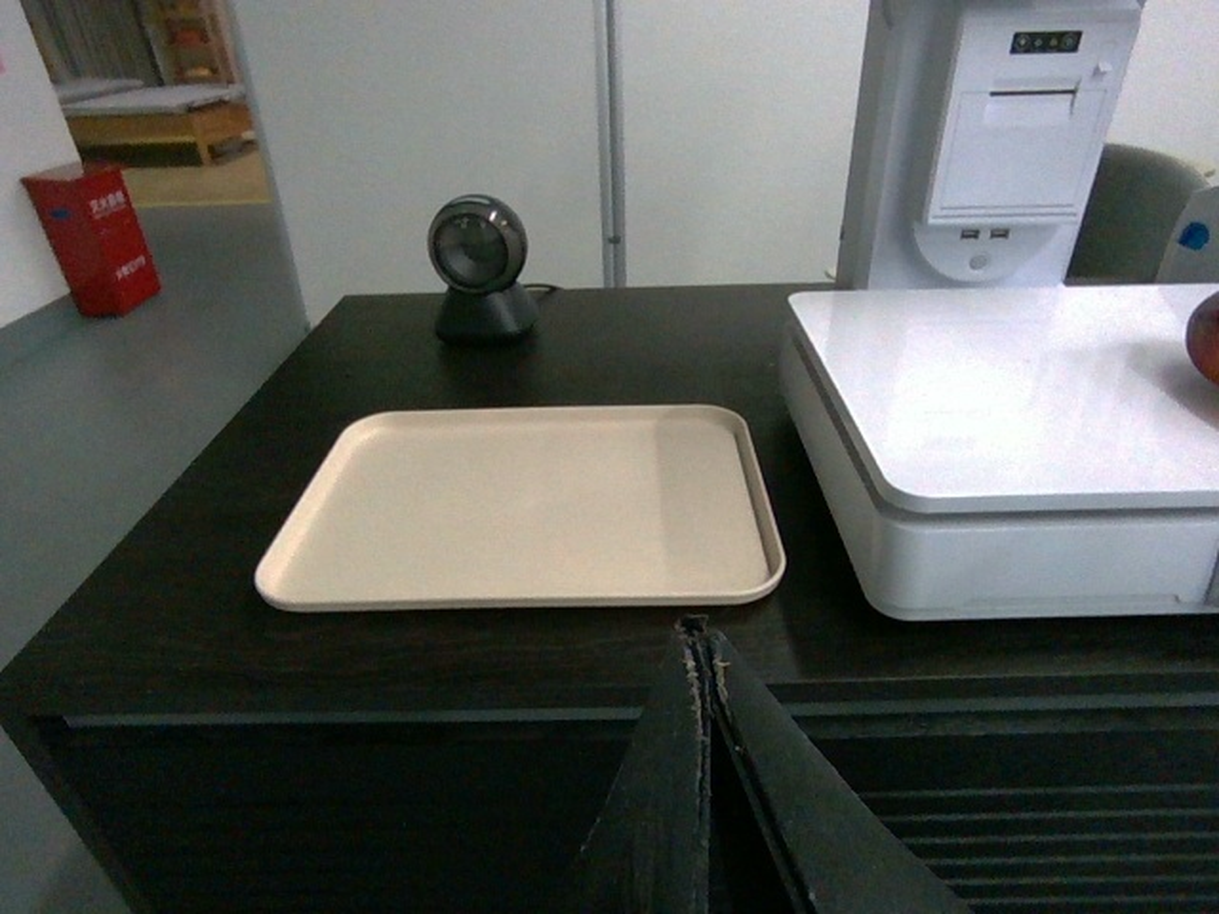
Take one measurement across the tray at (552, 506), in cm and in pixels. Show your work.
Physical size ≈ 30.3 cm
Opposite edges: (293, 511), (769, 503)
Size in the image = √((769 - 293)² + (511 - 503)²) = 476 px
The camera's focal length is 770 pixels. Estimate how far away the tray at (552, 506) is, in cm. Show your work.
Distance = focal length × physical size / size in the image = 770 × 30.3 / 476 = 49.0 cm
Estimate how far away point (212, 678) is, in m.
0.386
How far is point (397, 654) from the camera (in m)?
0.399
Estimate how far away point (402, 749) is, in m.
0.394
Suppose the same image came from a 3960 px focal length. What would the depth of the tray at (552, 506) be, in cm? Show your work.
Distance = focal length × physical size / size in the image = 3960 × 30.3 / 476 = 252.1 cm
